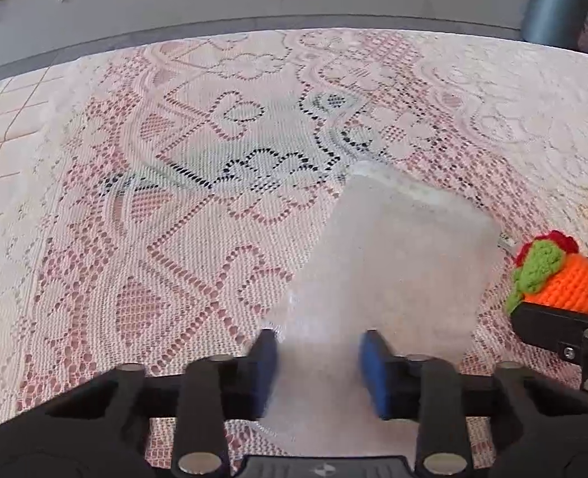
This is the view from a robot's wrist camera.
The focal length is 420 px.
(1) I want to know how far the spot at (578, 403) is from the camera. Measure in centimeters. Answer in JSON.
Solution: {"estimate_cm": 6.7}
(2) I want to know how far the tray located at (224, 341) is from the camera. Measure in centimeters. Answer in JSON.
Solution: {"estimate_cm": null}
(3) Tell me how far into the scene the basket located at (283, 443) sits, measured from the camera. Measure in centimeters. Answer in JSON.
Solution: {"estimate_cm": null}
